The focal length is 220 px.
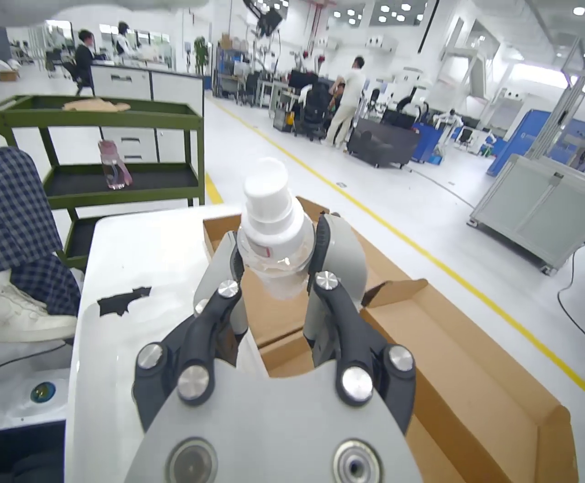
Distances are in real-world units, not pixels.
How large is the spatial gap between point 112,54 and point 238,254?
6171 mm

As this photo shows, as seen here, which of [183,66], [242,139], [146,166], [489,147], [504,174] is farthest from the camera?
[183,66]

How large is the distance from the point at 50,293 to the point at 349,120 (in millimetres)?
4114

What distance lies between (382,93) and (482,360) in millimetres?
4285

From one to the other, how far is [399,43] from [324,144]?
3070mm

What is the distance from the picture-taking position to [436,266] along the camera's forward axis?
5.167 ft

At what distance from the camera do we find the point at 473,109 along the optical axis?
388.3cm

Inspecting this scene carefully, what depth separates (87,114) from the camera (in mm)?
683

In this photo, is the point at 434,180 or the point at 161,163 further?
the point at 434,180

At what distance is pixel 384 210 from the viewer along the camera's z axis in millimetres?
2146

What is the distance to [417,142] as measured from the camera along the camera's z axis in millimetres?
3209

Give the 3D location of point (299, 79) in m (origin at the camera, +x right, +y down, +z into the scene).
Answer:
(0.197, -2.754, 3.853)

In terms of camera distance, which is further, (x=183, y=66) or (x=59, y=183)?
(x=183, y=66)

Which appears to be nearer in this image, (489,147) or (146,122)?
(146,122)

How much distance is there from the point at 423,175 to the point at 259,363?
12.780 feet

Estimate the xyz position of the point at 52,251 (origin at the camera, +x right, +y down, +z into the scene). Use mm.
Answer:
(-613, 50, 530)

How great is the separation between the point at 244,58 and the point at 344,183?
15.476ft

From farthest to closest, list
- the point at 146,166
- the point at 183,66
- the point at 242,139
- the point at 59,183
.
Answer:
the point at 183,66 > the point at 242,139 > the point at 146,166 > the point at 59,183

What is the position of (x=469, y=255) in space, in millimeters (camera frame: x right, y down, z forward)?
(1521, 195, 1759)

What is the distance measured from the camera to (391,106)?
341.1cm

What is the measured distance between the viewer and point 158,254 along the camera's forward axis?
1.618 ft

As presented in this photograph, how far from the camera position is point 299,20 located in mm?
5146

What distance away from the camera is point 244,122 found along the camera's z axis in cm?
405.6
